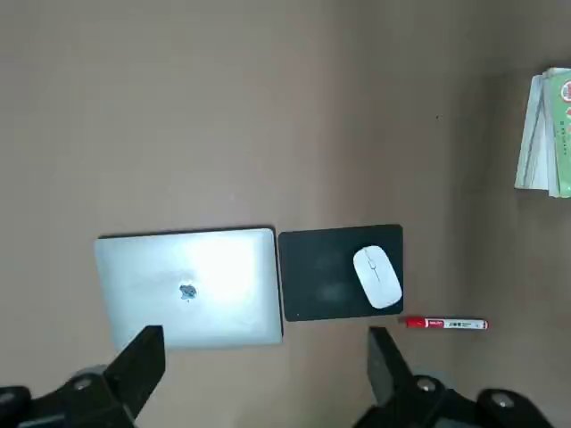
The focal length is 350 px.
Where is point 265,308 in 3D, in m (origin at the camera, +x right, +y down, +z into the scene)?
(-0.038, 0.155, 0.602)

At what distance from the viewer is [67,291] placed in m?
0.607

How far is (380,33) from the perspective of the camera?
517mm

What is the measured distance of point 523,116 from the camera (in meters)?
0.538

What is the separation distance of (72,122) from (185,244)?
0.264 m

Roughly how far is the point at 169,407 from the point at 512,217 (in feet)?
2.311

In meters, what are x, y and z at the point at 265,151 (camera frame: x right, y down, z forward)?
(-0.035, -0.109, 0.555)

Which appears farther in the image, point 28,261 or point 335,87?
point 28,261

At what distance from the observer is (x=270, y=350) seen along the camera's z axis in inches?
24.66

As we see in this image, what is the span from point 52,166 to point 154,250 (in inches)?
8.47

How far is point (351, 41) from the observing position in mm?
520

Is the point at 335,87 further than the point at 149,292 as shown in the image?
No

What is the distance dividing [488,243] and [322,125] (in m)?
0.343

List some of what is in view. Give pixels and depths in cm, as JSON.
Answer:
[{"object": "laptop", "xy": [187, 286], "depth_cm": 59.3}]

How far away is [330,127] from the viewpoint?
0.546 metres

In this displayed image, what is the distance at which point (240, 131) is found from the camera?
549 mm

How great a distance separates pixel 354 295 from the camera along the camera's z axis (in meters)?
0.598
